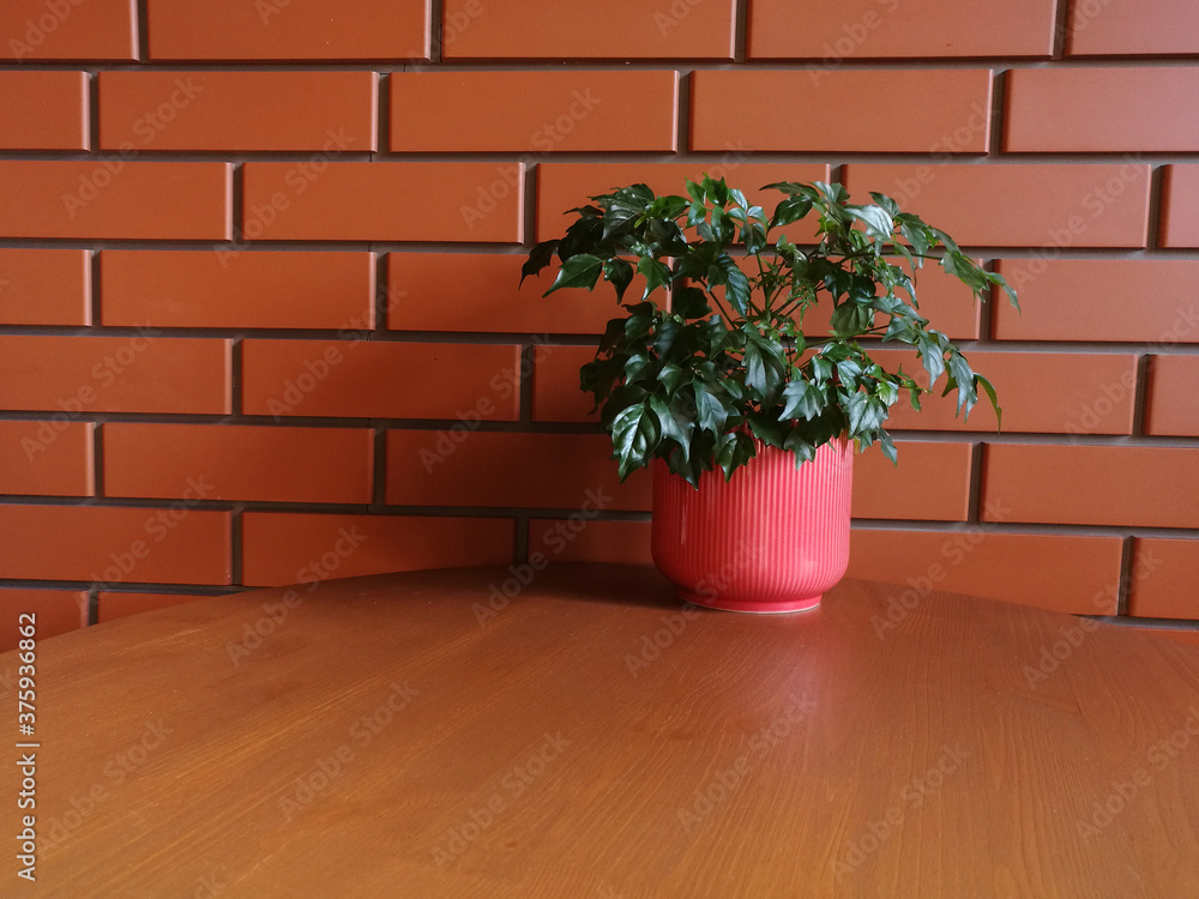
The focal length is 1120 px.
**Question:** Looking at this photo, what's the depth of the ribbed flower pot at column 757, row 531, in mm?
**Answer:** 763

**Question:** Could you estimate how much farther the point at column 806, row 134 is from the camera than the potted plant at column 755, row 367, in mm?
**Answer:** 210

**Question:** Distance of the pot base at column 752, row 603 from the lens, in mm?
**Answer:** 787

**Question:** Tell me the distance from the viewpoint to the terracotta brick at column 1019, row 201. Use mm.
**Answer:** 896

**Question:** What's the camera depth reading for the point at column 839, row 16, in mm?
**Answer:** 894

**Question:** Depth of the point at column 67, row 572 from the viewer, in mm?
**Answer:** 977

